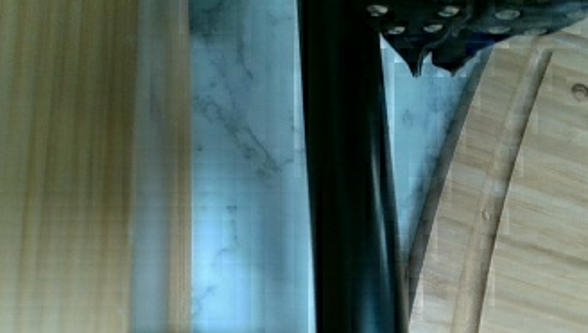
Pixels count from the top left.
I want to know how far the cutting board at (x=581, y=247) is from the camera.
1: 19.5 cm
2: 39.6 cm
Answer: 1
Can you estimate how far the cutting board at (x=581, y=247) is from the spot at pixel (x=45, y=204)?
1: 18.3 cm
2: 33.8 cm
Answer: 1
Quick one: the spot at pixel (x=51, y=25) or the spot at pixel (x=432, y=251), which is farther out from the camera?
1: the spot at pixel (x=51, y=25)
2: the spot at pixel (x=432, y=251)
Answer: 2
